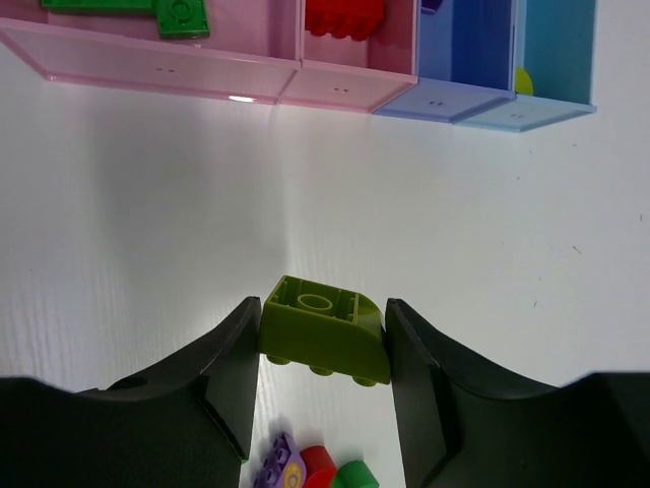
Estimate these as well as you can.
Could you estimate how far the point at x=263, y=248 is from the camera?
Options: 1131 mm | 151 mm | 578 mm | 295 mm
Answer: 295 mm
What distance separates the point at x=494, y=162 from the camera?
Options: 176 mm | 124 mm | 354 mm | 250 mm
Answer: 354 mm
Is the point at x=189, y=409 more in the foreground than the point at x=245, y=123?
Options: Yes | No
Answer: Yes
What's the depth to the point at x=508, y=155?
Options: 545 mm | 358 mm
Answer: 358 mm
